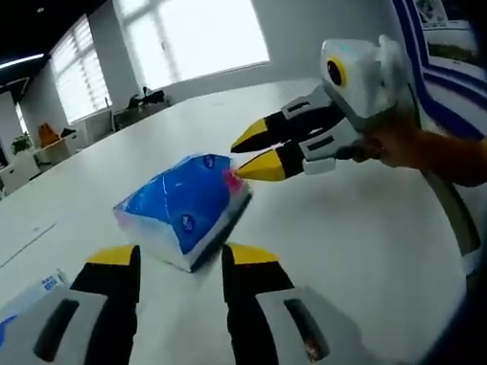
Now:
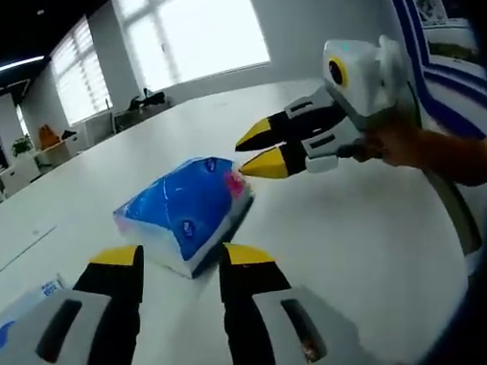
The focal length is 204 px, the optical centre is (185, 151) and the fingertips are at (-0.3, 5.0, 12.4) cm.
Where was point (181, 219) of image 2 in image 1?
[181, 214]
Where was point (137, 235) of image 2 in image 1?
[137, 229]
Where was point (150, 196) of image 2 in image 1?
[150, 192]
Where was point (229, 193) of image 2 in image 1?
[227, 189]
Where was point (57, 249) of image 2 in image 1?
[57, 245]
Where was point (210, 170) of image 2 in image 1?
[208, 166]
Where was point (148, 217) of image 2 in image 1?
[148, 212]
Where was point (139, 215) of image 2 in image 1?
[139, 210]
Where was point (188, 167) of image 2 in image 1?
[187, 163]
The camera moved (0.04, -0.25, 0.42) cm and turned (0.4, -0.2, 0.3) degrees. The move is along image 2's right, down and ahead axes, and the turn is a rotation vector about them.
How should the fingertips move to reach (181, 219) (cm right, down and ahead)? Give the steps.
In image 1: (181, 214)
Lens distortion: small
With the camera's turn undone = (181, 214) rotated by (-0.4, 0.2, -0.3) degrees = (182, 216)
Parallax in y = 216 - 219 = -3 px, too small to triangulate
Estimated depth ≈ 16.1 cm
Right of the camera ≈ -0.3 cm
Down from the camera ≈ 5.6 cm
Offset = (right, down, depth) - fingertips = (-0.3, 5.6, 16.1) - (-0.3, 5.0, 12.4) = (0.0, 0.6, 3.7) cm
Is that point where the fingertips would close? no
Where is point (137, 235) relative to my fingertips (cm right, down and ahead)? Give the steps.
In image 1: (137, 229)
Lens distortion: small
With the camera's turn undone = (137, 229) rotated by (-0.4, 0.2, -0.3) degrees = (138, 231)
Parallax in y = 231 - 235 = -4 px, too small to triangulate
Estimated depth ≈ 18.8 cm
Right of the camera ≈ -4.8 cm
Down from the camera ≈ 8.4 cm
Offset = (right, down, depth) - fingertips = (-4.8, 8.4, 18.8) - (-0.3, 5.0, 12.4) = (-4.5, 3.4, 6.4) cm
Is that point where the fingertips would close? no
